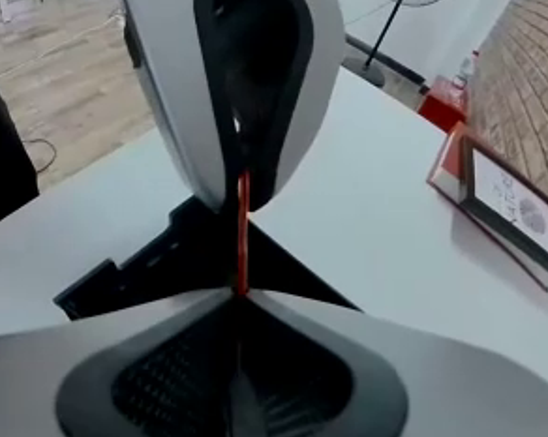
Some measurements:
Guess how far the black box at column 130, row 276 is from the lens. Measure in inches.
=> 7.4 inches
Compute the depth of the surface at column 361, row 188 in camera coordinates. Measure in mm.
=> 330 millimeters
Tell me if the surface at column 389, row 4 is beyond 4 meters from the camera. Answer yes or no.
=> no
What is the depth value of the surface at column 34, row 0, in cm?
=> 127.0 centimeters
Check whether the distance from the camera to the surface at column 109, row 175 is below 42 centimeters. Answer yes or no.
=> yes
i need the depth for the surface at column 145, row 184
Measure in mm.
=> 240 millimeters
